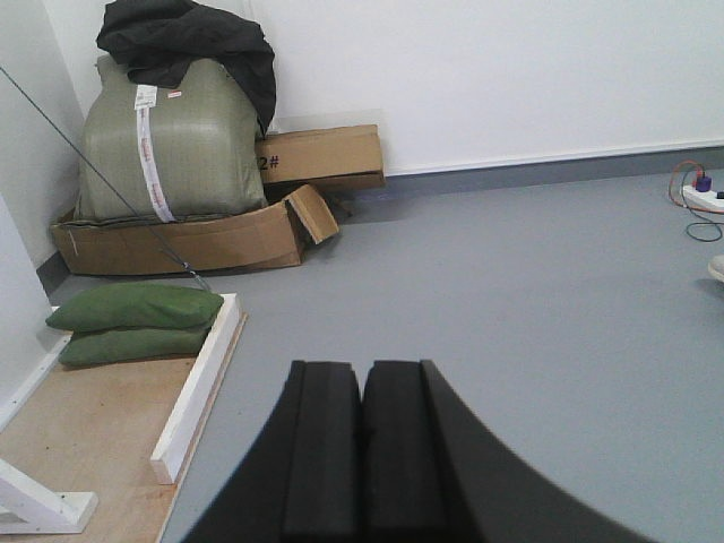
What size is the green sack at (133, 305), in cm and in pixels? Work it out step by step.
True size ≈ 45.1 cm
Edge pixels: (59, 308), (221, 303)
Size in pixels = √((221 − 59)² + (308 − 303)²) = 162 px
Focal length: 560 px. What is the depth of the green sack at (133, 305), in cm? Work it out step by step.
Depth = focal length × true size / size in pixels = 560 × 45.1 / 162 = 155.9 cm
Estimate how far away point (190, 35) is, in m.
1.945
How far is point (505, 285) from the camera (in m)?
1.788
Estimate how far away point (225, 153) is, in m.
1.895
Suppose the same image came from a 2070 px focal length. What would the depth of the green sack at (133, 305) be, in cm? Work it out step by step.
Depth = focal length × true size / size in pixels = 2070 × 45.1 / 162 = 576.3 cm
